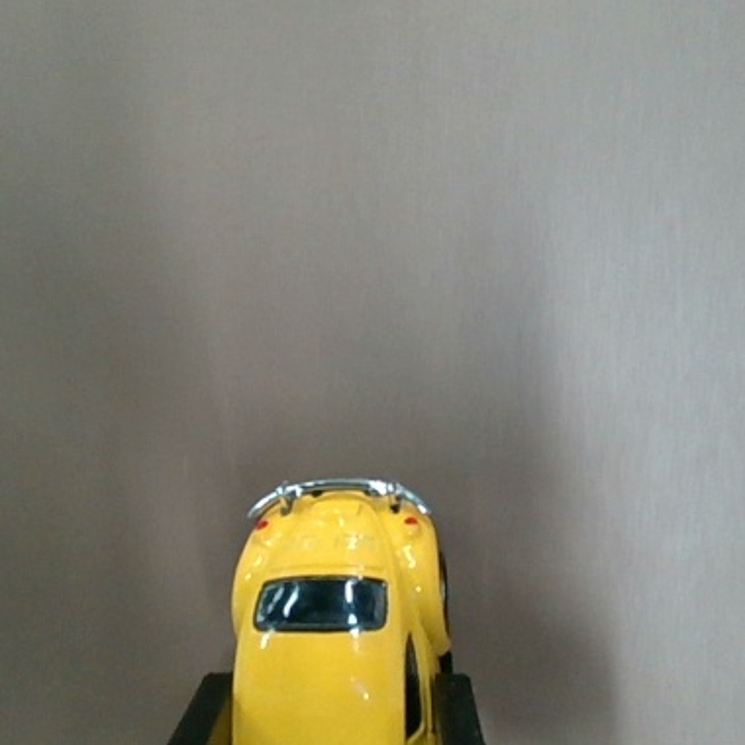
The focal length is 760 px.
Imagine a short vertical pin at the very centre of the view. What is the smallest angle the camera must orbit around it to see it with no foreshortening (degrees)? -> 79 deg
